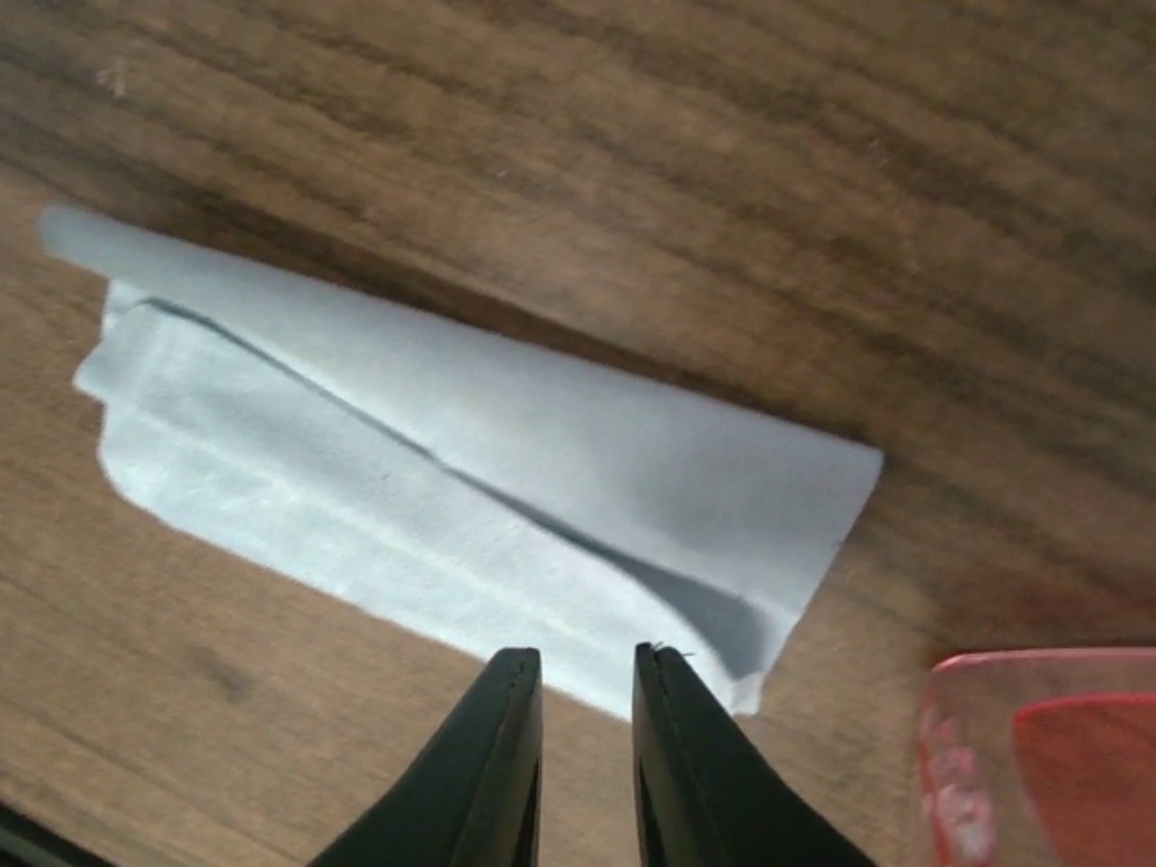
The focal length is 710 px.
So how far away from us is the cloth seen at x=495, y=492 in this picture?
123 mm.

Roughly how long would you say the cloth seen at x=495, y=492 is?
136 mm.

